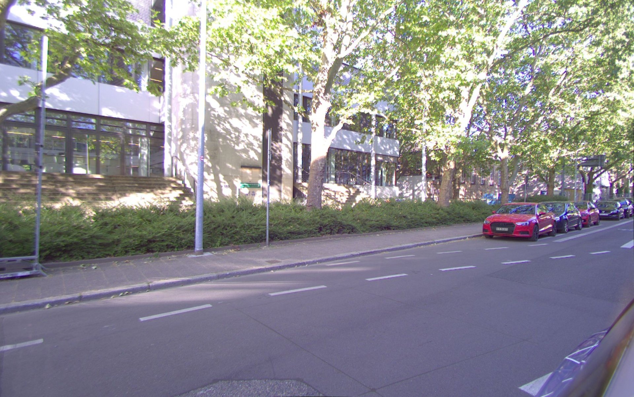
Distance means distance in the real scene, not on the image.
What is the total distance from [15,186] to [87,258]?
25.4 ft

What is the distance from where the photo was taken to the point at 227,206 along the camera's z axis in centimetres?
1029

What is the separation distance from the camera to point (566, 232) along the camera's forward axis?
48.6 ft

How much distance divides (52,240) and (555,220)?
16.8m

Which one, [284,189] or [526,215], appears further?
[284,189]

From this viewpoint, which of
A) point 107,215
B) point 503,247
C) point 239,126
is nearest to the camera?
point 107,215

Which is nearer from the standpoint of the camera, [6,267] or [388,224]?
[6,267]

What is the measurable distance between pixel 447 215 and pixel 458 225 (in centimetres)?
79

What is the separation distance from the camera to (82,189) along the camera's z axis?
12.8 metres

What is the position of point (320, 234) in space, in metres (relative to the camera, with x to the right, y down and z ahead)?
(0.26, 1.24, 10.73)

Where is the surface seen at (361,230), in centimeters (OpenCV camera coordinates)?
(177, 128, 1203)

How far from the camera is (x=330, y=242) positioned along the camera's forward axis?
1007cm

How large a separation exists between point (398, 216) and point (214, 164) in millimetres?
9410

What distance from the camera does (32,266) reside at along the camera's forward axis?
19.0 ft

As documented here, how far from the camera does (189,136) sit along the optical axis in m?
16.5

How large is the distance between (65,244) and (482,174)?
50670 millimetres

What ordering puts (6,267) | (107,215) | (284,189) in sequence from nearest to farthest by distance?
(6,267), (107,215), (284,189)

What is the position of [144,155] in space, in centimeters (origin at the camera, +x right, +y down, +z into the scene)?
(-1024, -226, 1997)

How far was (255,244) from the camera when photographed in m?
9.17

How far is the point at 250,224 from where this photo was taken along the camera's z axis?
31.2ft

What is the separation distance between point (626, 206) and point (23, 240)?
1502 inches

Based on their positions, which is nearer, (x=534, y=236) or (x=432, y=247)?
(x=432, y=247)

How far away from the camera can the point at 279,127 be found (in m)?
19.3
